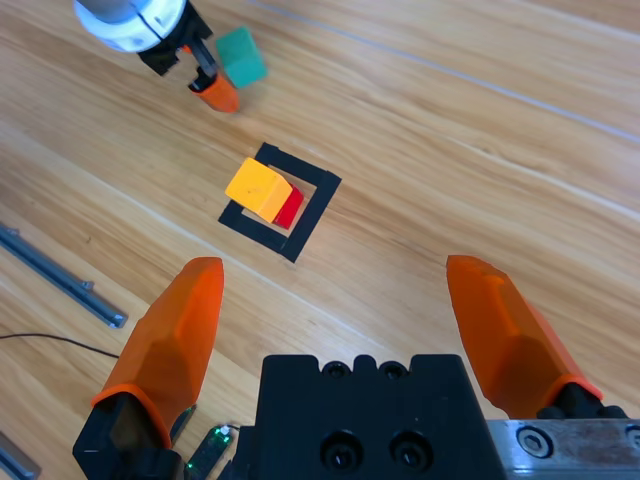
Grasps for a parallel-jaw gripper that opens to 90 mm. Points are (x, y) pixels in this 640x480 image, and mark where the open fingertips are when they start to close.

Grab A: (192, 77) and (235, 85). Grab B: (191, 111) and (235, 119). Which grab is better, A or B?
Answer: A

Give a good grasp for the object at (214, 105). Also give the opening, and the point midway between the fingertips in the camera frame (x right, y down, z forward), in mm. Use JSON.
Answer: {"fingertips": [[186, 117], [239, 52]], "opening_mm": 84, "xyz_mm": [-107, -164, 391]}

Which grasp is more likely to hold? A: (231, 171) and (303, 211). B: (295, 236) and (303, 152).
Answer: A

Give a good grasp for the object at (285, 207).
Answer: [[252, 155], [271, 239]]

